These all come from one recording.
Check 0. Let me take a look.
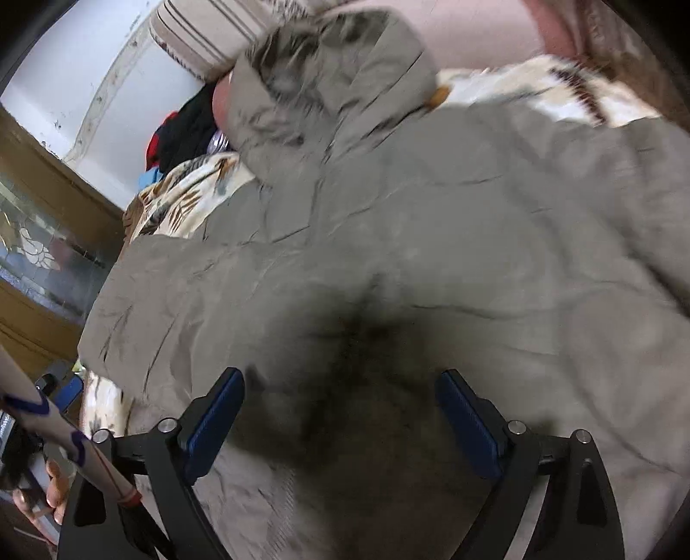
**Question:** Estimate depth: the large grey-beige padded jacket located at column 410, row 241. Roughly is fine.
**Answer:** 16 centimetres

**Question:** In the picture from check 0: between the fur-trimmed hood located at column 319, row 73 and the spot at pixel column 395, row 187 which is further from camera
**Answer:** The fur-trimmed hood located at column 319, row 73

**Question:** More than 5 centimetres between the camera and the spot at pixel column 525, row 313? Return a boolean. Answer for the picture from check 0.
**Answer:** True

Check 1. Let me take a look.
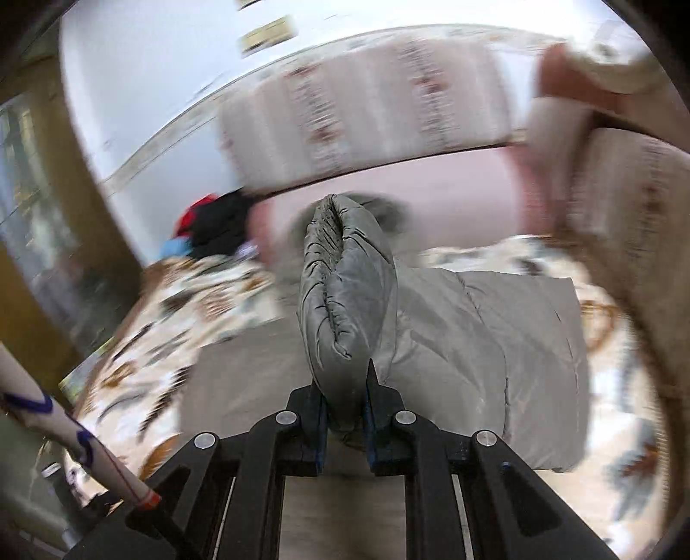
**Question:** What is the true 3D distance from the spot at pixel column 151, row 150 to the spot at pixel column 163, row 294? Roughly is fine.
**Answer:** 66 centimetres

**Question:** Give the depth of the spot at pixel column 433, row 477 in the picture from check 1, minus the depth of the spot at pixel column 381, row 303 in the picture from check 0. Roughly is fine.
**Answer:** -10 centimetres

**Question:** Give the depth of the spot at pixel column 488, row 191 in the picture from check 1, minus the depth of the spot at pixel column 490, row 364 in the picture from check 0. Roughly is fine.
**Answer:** 41 centimetres

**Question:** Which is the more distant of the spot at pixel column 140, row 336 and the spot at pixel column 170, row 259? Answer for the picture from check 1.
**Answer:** The spot at pixel column 170, row 259

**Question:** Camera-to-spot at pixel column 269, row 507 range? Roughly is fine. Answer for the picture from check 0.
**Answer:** 11 centimetres

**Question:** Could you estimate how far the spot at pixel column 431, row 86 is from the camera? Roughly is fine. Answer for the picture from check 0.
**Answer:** 21 centimetres

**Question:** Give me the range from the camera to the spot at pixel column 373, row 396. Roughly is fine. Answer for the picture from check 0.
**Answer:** 13 centimetres

